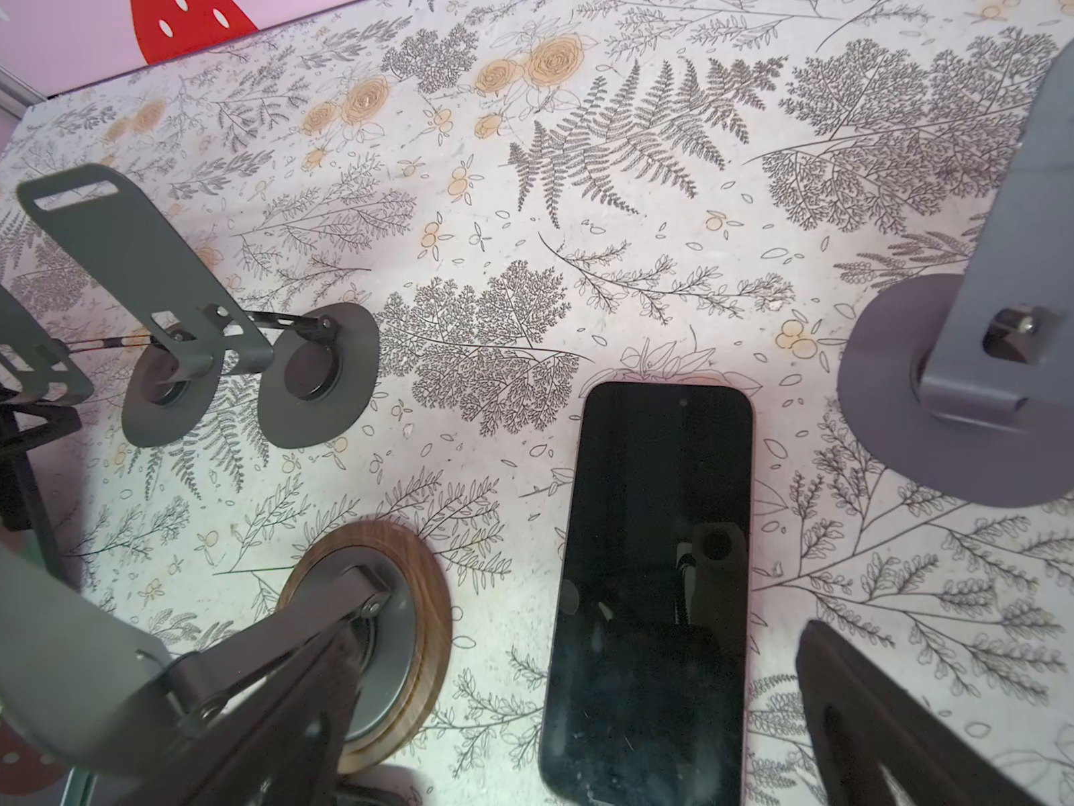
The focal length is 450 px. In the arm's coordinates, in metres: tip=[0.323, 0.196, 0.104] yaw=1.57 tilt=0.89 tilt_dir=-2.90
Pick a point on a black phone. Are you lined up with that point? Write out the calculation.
Black phone: pixel (645, 698)
Going straight down, the gripper lands at: (636, 623)
Offset right in the picture ~ 0.001 m
Offset up in the picture ~ -0.024 m
Picture right, in the arm's axes = (cos(yaw), sin(yaw)) = (cos(1.57), sin(1.57)) = (0.001, 1.000)
Picture up, in the arm's axes = (-sin(yaw), cos(yaw)) = (-1.000, 0.001)
Move = offset right * picture right + offset up * picture up = 0.001 * (0.001, 1.000) + (-0.024) * (-1.000, 0.001) = (0.024, 0.001) m
Target = tip + move = (0.323, 0.196) + (0.024, 0.001) = (0.347, 0.197) m
Length of the move = sqrt(0.024**2 + 0.001**2) = 0.024 m
Lined up (within 0.02 m)? 0.024 >= 0.02, so no
